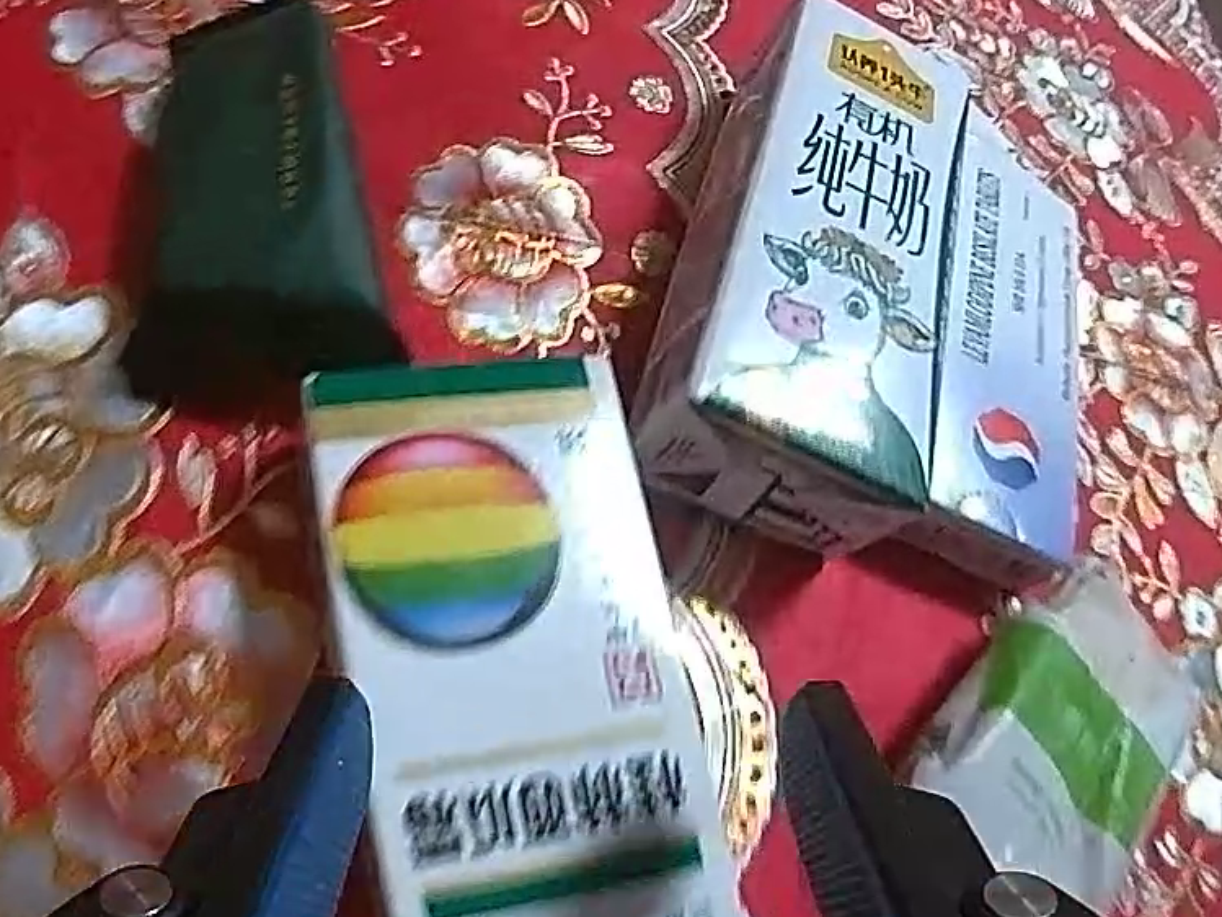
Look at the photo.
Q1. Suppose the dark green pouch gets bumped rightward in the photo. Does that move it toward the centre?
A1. yes

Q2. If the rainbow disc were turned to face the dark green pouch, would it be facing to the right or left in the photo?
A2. left

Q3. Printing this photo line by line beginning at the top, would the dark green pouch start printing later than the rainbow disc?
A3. no

